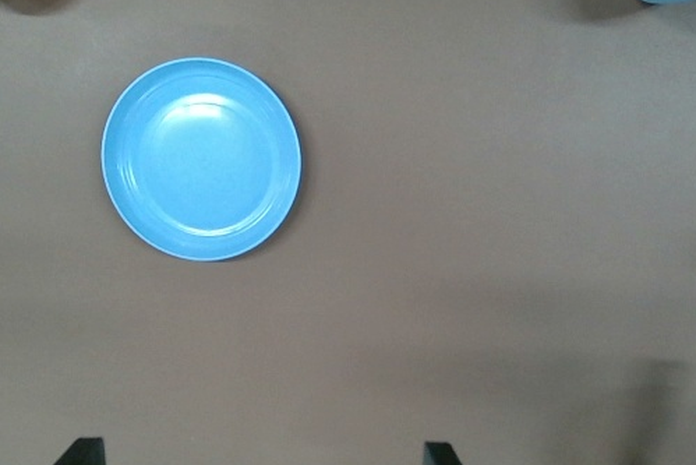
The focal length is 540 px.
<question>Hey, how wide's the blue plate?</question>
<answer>Looks like 0.199 m.</answer>
